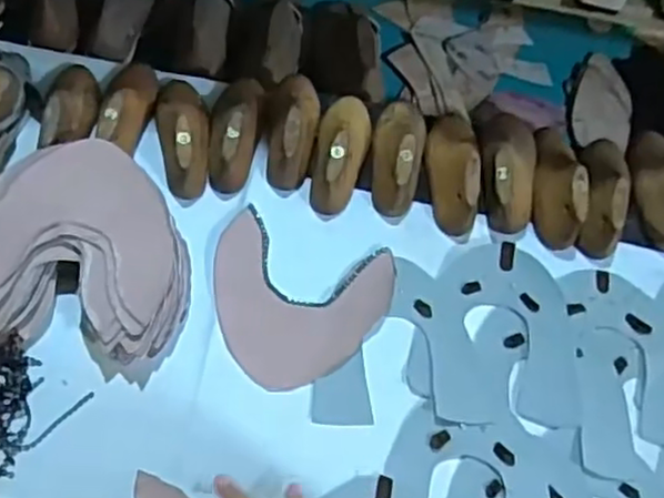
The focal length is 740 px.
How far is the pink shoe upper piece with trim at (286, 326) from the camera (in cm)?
68.0
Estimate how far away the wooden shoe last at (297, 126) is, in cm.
74.0
